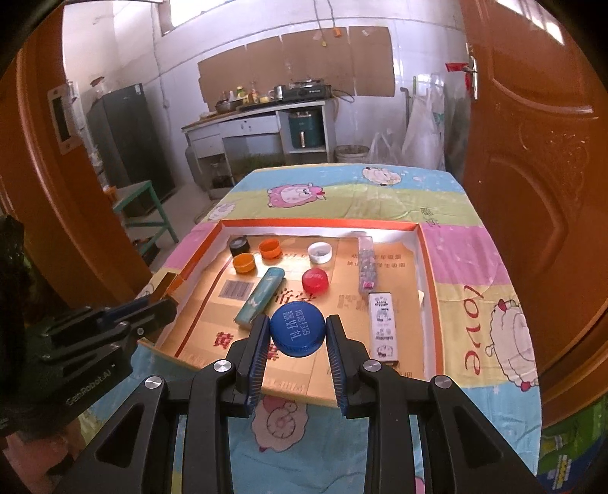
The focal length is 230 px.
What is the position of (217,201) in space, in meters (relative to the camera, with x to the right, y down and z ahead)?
(-0.751, -0.538, 2.007)

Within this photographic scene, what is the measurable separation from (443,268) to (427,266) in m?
0.05

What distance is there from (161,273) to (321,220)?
0.861 feet

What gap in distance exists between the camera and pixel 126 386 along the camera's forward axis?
19.0 cm

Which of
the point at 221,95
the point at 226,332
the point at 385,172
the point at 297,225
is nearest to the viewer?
the point at 226,332

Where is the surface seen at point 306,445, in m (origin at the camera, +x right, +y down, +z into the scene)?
(0.005, 0.150, 0.146)

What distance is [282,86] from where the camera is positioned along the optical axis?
159.5 centimetres

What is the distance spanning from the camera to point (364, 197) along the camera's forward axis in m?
0.41

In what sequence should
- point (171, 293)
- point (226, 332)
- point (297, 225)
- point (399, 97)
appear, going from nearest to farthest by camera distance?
point (171, 293)
point (226, 332)
point (297, 225)
point (399, 97)

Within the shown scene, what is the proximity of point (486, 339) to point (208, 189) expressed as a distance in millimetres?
2259

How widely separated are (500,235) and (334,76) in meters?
1.74

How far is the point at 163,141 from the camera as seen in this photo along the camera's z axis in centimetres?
219.8

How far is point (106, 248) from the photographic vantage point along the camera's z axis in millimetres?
250

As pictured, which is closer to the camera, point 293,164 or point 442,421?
point 442,421

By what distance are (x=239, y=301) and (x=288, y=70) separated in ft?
6.81

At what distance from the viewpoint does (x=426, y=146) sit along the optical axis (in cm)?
107.3

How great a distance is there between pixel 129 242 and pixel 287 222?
252mm

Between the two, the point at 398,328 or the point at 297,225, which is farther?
the point at 297,225

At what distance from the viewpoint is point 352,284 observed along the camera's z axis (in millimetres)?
262

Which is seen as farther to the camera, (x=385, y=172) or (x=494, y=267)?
(x=385, y=172)

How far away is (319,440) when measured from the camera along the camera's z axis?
14.8 centimetres

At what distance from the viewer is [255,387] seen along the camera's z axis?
7.8 centimetres

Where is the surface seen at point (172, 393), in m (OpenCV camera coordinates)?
(-0.045, 0.047, 0.064)
